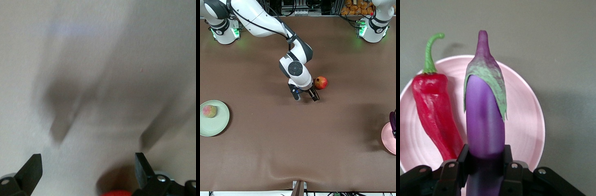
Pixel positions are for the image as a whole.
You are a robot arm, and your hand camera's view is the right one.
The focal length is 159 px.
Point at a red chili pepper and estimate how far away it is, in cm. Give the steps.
Position in the image: (436, 116)
Edges: (415, 101), (448, 95)
Size in the image = √((448 − 415)² + (101 − 95)²) = 34 px
True size ≈ 3.9 cm
Distance from the camera = focal length × true size / size in the image = 159 × 3.9 / 34 = 18.2 cm
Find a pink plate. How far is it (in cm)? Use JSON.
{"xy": [526, 123], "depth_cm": 21.4}
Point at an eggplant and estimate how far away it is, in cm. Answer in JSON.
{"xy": [484, 118], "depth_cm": 12.1}
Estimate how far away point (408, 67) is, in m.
0.228
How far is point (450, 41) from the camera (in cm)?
22.5
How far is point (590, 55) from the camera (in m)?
0.221
